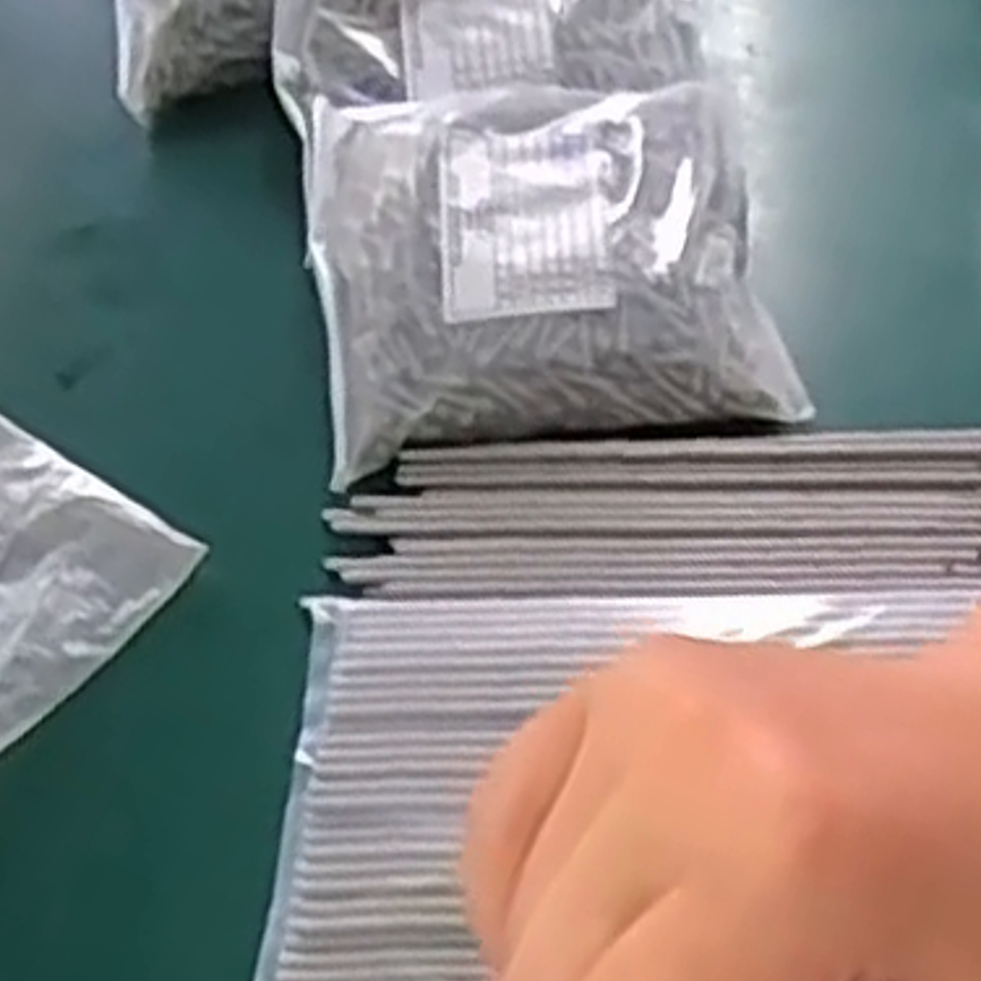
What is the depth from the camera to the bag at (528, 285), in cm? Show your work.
Edges: (329, 406), (812, 406)
True size across the line of sight ≈ 20.5 cm
Apparent size = 812 − 329 = 483 px
Focal length ≈ 1700 px
Distance from the camera = focal length × true size / apparent size = 1700 × 20.5 / 483 = 72.2 cm
